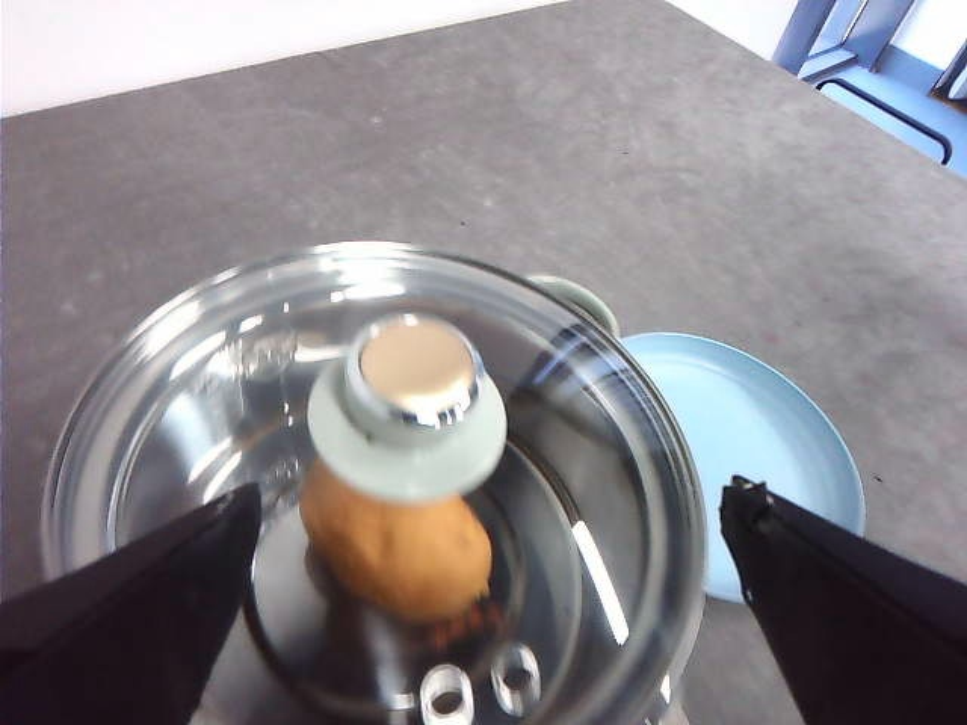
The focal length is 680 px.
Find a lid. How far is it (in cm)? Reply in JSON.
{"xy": [579, 635], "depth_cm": 30.0}
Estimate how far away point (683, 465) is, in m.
0.293
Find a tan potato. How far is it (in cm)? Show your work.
Pixel: (414, 559)
Edges: (306, 526), (489, 573)
Apparent size = √((489 − 306)² + (573 − 526)²) = 189 px
True size ≈ 8.4 cm
Depth = focal length × true size ÷ apparent size = 680 × 8.4 ÷ 189 = 30.2 cm
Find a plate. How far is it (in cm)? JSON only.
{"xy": [750, 423], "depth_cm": 49.3}
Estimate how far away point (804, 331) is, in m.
0.581
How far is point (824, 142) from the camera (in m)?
0.806
